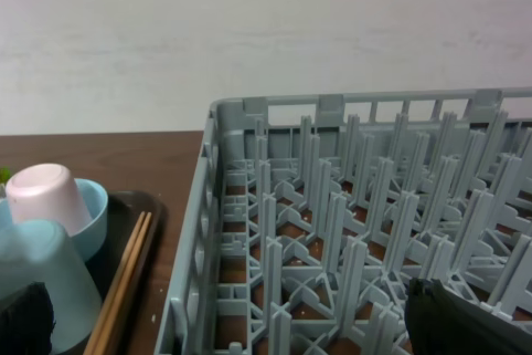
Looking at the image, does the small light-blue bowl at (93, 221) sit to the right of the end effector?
no
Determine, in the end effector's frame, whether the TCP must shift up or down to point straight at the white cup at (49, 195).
down
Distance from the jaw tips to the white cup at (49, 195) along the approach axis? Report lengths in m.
0.205 m
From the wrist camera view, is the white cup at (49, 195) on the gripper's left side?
yes
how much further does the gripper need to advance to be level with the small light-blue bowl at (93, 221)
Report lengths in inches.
8.7 in
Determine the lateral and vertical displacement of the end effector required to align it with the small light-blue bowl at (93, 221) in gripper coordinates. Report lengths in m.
left: 0.123 m / down: 0.105 m
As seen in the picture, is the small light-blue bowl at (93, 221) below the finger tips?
no
